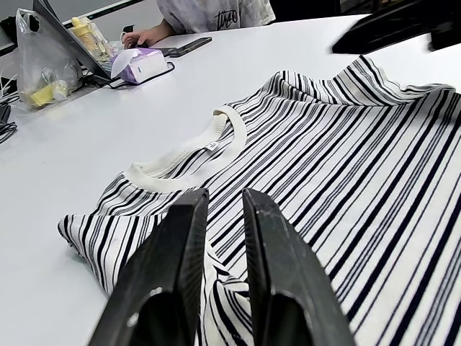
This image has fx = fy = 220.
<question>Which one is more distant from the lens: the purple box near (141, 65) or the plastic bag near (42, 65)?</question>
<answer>The plastic bag lies farther out.</answer>
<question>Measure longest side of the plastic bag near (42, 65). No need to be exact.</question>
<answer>That's around 208 mm.</answer>
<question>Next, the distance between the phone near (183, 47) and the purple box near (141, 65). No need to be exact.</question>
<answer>Around 247 mm, point to point.</answer>
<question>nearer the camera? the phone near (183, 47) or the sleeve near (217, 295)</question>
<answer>The closer one is the sleeve.</answer>
